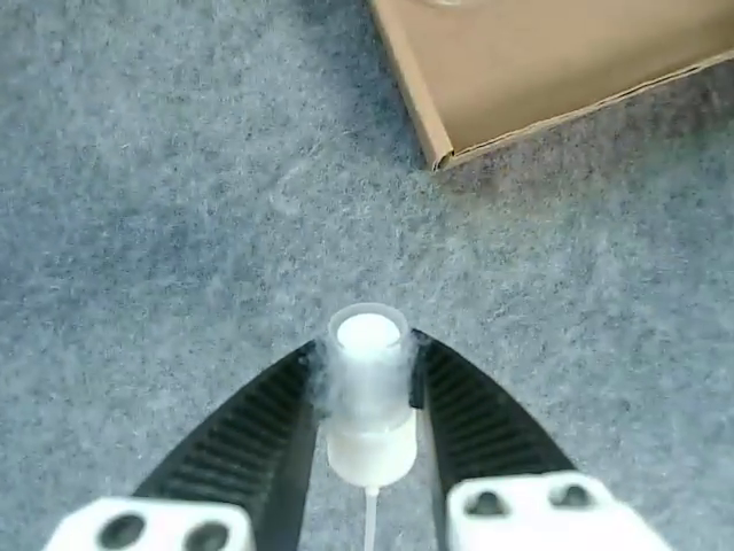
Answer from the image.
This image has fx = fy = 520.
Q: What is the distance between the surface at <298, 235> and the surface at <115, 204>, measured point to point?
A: approximately 7.6 cm
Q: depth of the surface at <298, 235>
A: approximately 20.8 cm
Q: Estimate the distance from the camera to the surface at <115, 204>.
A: approximately 21.2 cm
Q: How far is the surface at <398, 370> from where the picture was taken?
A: approximately 12.2 cm
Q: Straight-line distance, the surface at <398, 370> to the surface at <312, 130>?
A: approximately 11.6 cm
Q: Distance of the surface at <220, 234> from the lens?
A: approximately 21.0 cm
